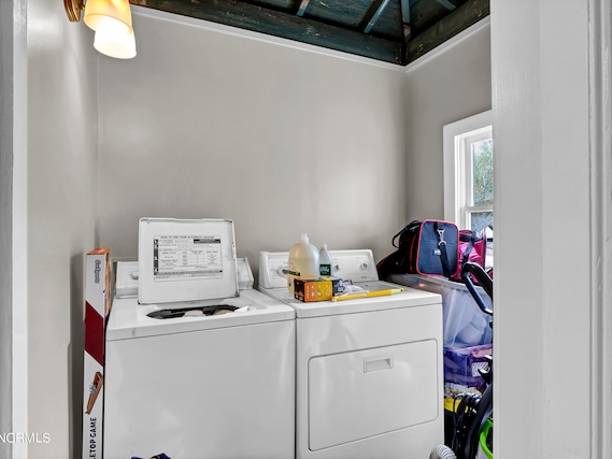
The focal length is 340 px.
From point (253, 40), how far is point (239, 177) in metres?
0.87

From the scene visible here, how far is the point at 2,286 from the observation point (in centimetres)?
44

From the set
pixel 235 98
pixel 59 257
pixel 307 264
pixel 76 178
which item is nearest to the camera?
pixel 59 257

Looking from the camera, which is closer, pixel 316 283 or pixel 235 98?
pixel 316 283

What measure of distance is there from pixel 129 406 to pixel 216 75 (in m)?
1.76

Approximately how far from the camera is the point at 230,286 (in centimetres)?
176

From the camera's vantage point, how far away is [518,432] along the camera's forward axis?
47 cm

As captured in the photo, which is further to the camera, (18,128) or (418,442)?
(418,442)

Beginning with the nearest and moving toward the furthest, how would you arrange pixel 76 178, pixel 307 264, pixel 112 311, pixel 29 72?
pixel 29 72 → pixel 76 178 → pixel 112 311 → pixel 307 264

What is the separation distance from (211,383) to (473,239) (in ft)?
5.38

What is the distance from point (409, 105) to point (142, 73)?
1844mm

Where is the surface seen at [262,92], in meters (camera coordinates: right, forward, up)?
(-0.27, 2.15, 0.86)

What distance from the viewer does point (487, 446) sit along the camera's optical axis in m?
1.36

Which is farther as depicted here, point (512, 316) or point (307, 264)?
point (307, 264)

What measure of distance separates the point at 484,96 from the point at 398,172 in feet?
2.44

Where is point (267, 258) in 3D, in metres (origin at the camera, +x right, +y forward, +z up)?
(-0.22, 1.98, -0.17)

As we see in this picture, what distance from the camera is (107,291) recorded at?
128cm

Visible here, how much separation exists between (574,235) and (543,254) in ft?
0.14

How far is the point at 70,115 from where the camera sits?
1.04 meters

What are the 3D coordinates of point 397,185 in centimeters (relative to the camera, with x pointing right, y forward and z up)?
(68, 258, 33)

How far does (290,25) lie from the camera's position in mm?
2235

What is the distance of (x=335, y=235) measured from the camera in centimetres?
234

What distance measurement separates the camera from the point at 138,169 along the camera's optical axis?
1.86 metres
